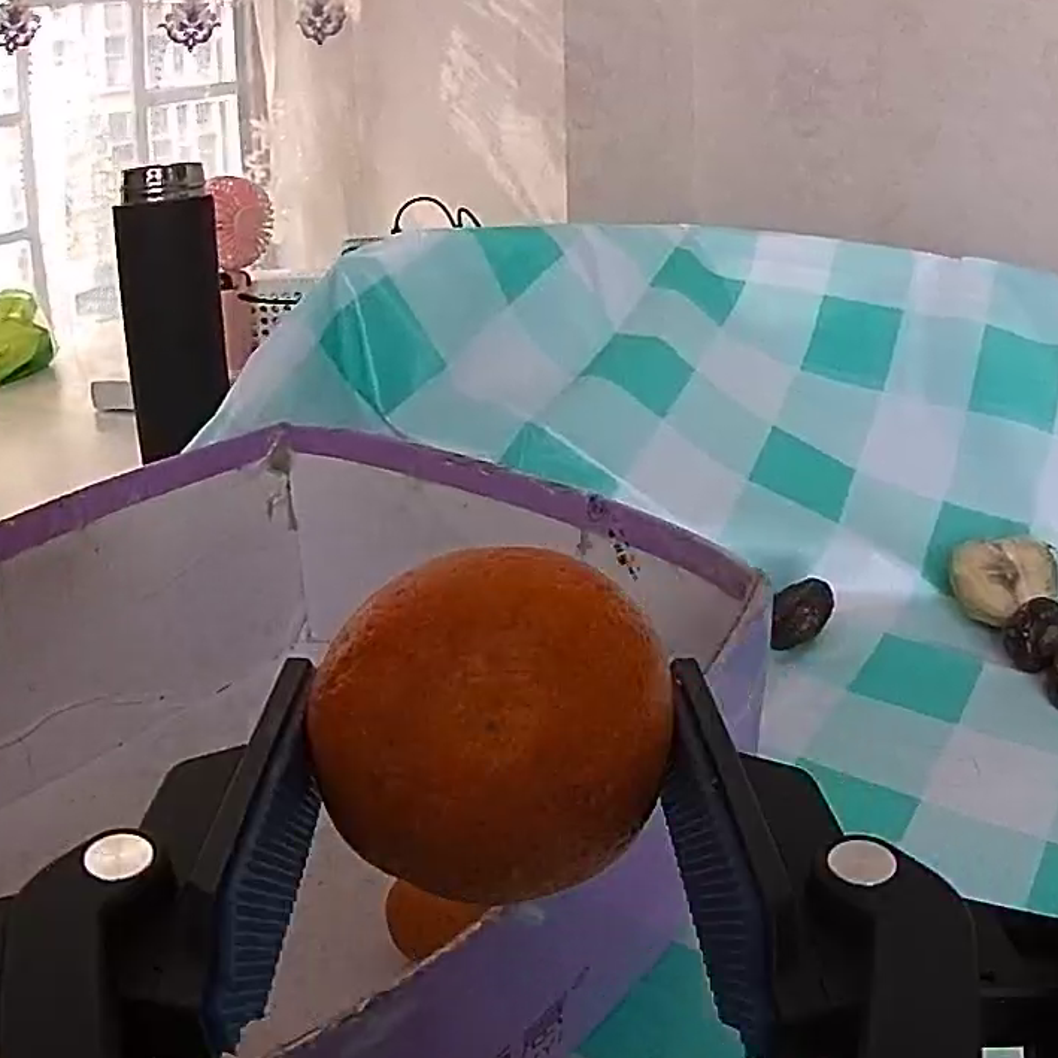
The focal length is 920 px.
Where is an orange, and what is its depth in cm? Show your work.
Pixel: (488, 705)
Opposite edges: (310, 751), (671, 700)
Size in pixels = sqrt((671 - 310)^2 + (751 - 700)^2) = 365 px
Actual size ≈ 4.2 cm
Distance = focal length * actual size / size in pixels = 920 * 4.2 / 365 = 10.6 cm
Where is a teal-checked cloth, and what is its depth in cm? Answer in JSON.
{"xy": [696, 388], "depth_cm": 53.2}
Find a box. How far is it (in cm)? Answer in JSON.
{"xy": [0, 697], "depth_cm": 33.9}
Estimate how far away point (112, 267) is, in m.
1.282
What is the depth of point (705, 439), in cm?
51.0
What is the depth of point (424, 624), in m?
0.103
